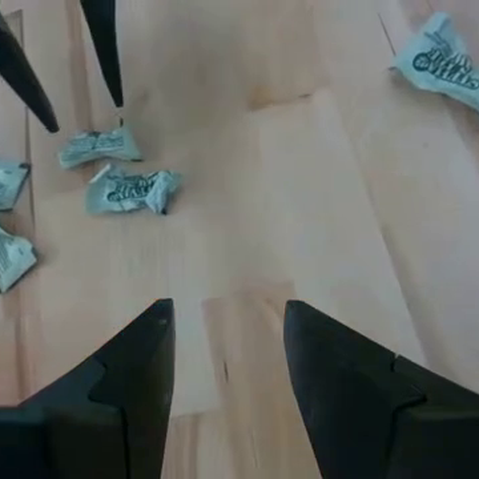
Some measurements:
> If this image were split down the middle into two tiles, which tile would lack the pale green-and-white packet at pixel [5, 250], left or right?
Right.
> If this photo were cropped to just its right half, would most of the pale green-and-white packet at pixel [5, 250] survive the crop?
No.
